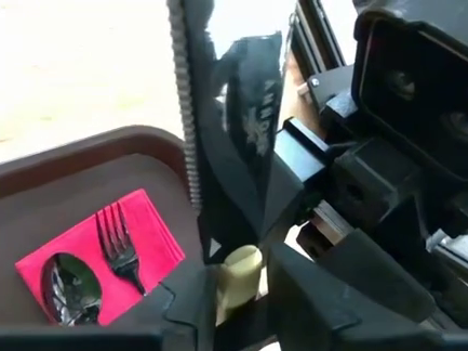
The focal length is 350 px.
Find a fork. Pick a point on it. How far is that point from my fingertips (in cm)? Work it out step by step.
Where the fingertips would meet: at (248, 259), depth ~ 11.0 cm
Fork: at (112, 233), depth ~ 28.6 cm
Forward = object depth - fingertip depth = 28.6 - 11.0 = 17.6 cm
Right of the fingertips ~ -9.4 cm
Down from the fingertips ~ 1.0 cm
Distance = sqrt(forward**2 + right**2 + down**2) = sqrt(17.6**2 + (-9.4)**2 + 1.0**2) = 20.0 cm
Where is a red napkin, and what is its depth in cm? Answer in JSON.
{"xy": [156, 245], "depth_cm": 30.6}
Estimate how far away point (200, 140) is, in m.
0.072
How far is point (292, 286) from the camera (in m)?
0.082
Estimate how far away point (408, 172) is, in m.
0.112
